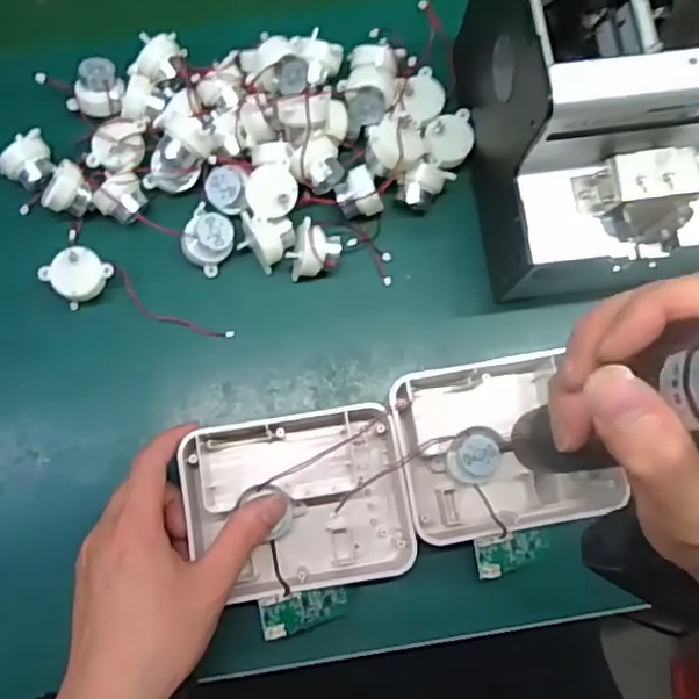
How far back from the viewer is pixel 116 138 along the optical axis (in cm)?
43.8

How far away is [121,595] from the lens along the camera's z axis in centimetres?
33.2

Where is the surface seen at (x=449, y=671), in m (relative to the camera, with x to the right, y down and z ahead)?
(0.070, 0.226, 0.478)

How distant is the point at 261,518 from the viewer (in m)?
0.375

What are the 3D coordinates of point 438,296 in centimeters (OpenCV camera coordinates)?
(5.8, -3.5, 45.4)

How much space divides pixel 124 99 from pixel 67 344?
167 millimetres

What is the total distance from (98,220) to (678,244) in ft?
1.184

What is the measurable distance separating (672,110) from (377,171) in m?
0.172

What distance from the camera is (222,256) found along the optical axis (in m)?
0.435

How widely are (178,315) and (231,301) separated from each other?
0.037 m

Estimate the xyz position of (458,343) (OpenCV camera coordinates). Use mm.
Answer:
(70, -4, 446)

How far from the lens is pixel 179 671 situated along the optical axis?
0.333m

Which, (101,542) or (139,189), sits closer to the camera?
(101,542)

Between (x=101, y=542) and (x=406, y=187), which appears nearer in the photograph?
(x=101, y=542)

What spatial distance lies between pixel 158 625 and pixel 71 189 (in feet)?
0.888

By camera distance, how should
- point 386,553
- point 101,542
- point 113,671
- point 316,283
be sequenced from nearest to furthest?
point 113,671
point 101,542
point 386,553
point 316,283

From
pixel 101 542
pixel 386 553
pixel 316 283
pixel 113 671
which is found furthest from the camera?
pixel 316 283

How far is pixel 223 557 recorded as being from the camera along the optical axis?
360 mm

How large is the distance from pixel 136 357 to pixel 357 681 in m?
0.265

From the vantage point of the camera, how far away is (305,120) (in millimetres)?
423

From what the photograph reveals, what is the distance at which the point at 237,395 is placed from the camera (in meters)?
0.442

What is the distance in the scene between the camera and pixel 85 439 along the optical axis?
43.6 centimetres
